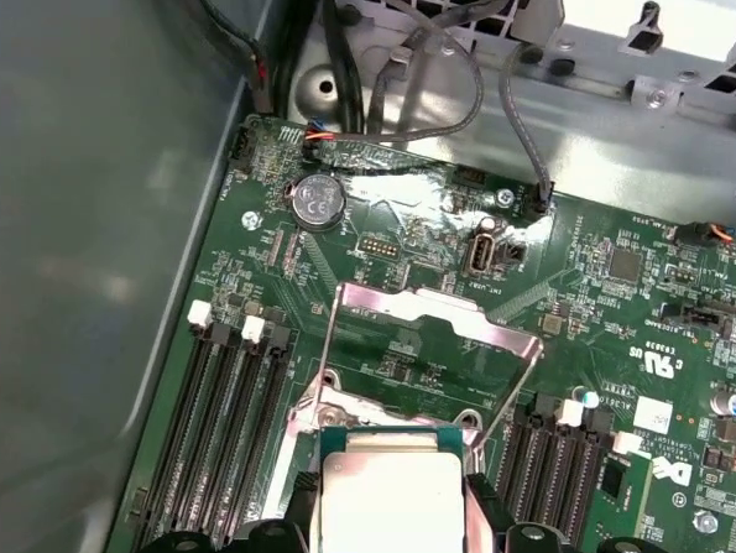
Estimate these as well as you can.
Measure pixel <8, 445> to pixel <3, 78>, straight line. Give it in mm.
roughly 85 millimetres
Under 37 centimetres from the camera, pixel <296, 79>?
yes
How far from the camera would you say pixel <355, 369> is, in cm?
I'd say 18.7 centimetres.
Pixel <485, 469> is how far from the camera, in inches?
Close to 7.2 inches.
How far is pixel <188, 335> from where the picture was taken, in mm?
That's 189 millimetres.
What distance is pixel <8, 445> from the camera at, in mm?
It's about 115 millimetres away.
